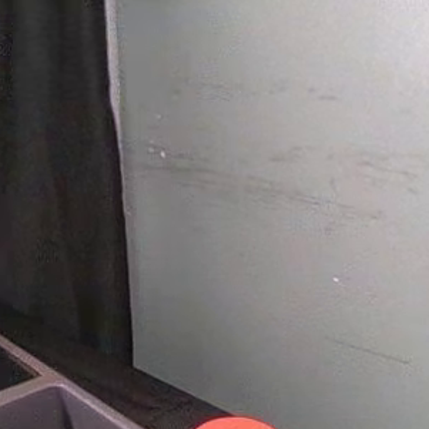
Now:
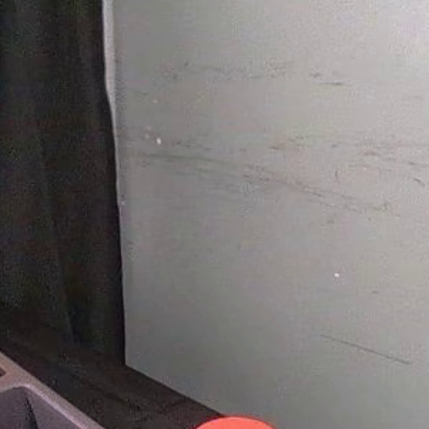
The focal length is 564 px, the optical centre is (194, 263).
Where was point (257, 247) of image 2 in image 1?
[258, 253]
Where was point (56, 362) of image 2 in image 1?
[70, 367]
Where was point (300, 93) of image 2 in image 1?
[296, 107]
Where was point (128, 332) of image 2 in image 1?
[136, 338]
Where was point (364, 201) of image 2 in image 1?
[359, 209]
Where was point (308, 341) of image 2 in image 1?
[309, 343]
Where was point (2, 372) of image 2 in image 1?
[37, 374]
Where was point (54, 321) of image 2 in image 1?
[64, 328]
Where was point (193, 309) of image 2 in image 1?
[198, 314]
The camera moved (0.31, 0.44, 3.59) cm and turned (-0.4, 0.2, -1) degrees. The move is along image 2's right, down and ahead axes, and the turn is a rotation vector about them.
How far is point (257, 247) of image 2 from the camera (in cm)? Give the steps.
Same point in image 1: (258, 253)
Lens distortion: small
With the camera's turn undone = (258, 253) rotated by (0.4, -0.2, 1) degrees = (256, 250)
Shift in y = 250 - 247 = 3 px, too small to triangulate
Estimated depth ≈ 79.7 cm
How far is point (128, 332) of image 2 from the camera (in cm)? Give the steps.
Same point in image 1: (136, 338)
Lens distortion: small
With the camera's turn undone = (136, 338) rotated by (0.4, -0.2, 1) degrees = (133, 333)
Shift in x = 133 - 128 = 5 px, too small to triangulate
Estimated depth ≈ 104.0 cm
